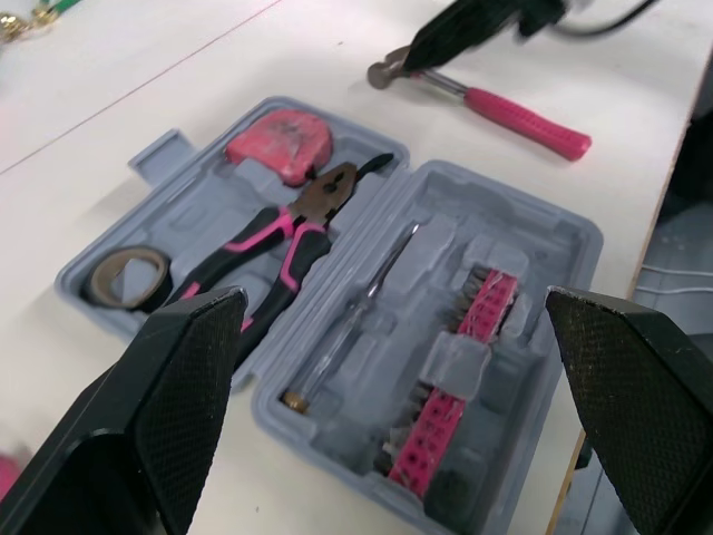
I'd like to know the distance between the tool case at column 557, row 239 and the point at column 398, row 449.
[a] 7.4 centimetres [b] 16.1 centimetres
[b]
which one is more distant the point at column 685, row 113 or the point at column 23, row 234
[a] the point at column 23, row 234 [b] the point at column 685, row 113
[b]
Measure how far the point at column 685, row 113 and the point at column 380, row 142 are from each other.
[a] 26.8 centimetres [b] 13.3 centimetres
[a]
Camera-to-tool case at column 557, row 239 range?
[a] 52.4 centimetres [b] 26.6 centimetres
[b]
